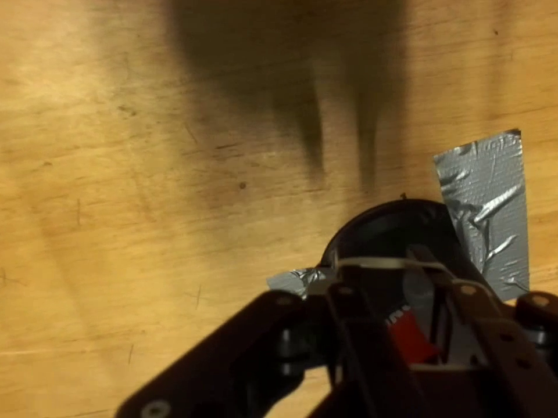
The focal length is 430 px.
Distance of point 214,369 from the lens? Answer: Point 214,369 sits about 9.3cm away.
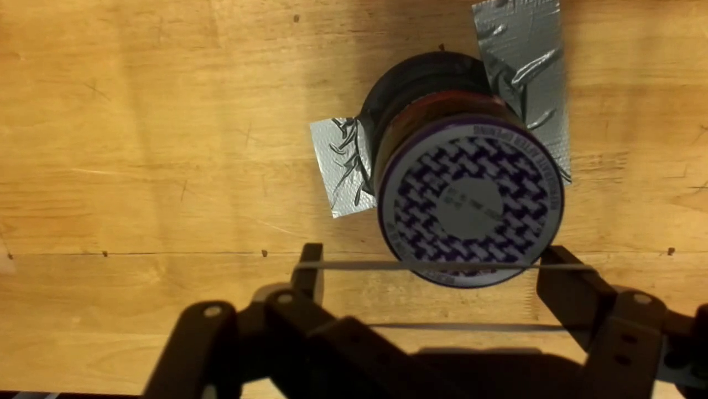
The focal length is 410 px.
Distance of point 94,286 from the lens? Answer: Point 94,286 sits about 34.8cm away.
